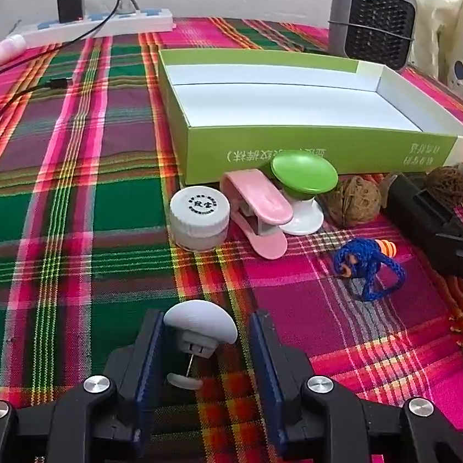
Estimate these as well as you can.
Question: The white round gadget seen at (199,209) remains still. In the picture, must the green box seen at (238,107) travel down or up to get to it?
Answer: down

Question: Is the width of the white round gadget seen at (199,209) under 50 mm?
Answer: yes

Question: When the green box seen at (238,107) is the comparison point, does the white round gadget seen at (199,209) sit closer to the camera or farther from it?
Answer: closer

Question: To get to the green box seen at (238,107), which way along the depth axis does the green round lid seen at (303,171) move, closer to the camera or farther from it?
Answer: farther

